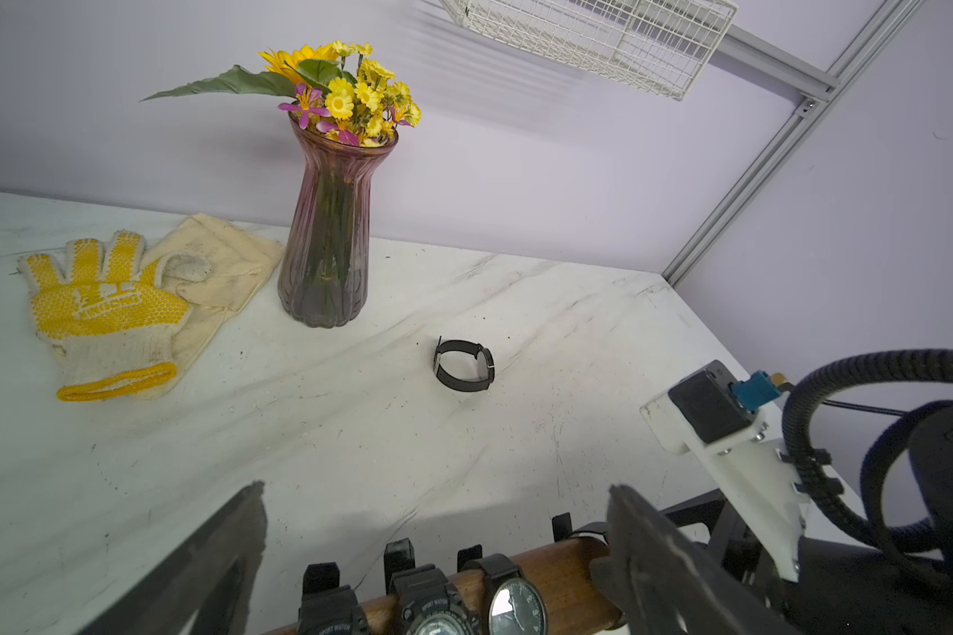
Prompt: How far are the fingers' ends from the sport watches at pixel <431, 609>? Measure in cm. Round it.
Response: Approx. 16 cm

Prompt: In gripper-forward terms, how far away is the loose watch at pixel <464, 366> from the tips? Measure in cm. Round it.
Response: Approx. 32 cm

Prompt: How far sideways must you move the gripper to be aligned with the loose watch at pixel <464, 366>? Measure in cm. Round it.
Response: Right by 3 cm

